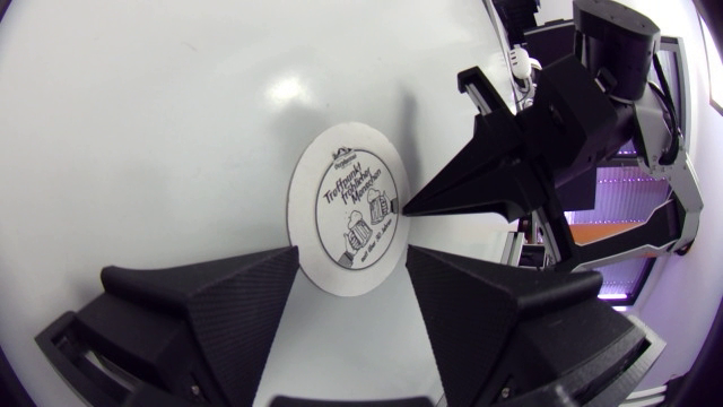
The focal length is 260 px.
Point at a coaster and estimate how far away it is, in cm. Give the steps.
Position in the image: (351, 209)
Endpoints: (347, 123), (347, 296)
Span in the image = 296 − 123 = 173 px
Actual span ≈ 10.0 cm
Depth = focal length × actual span ÷ span in the image = 260 × 10.0 ÷ 173 = 15.0 cm
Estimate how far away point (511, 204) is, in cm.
13.8
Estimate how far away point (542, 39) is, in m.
0.75
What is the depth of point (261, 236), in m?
0.10
